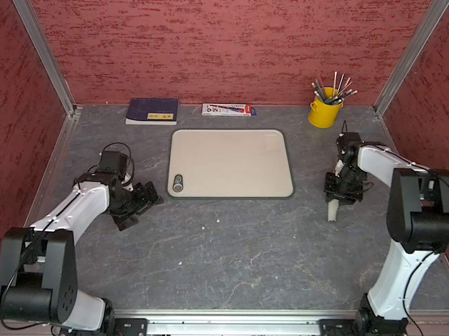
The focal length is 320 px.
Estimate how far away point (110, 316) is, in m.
0.671
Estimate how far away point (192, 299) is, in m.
0.812
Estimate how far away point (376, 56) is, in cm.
109.9
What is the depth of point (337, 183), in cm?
88.3
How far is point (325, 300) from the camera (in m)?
0.812
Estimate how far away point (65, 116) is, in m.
1.259
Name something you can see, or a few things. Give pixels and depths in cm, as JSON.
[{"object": "yellow pencil cup", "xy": [323, 114], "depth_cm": 114.1}, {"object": "white red blue box", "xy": [217, 109], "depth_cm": 120.2}, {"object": "bundle of pencils", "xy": [342, 87], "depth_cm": 110.6}, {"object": "dark blue notebook", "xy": [140, 111], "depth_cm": 120.9}]
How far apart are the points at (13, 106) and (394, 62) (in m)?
1.221
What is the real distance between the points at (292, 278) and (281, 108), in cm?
61.5
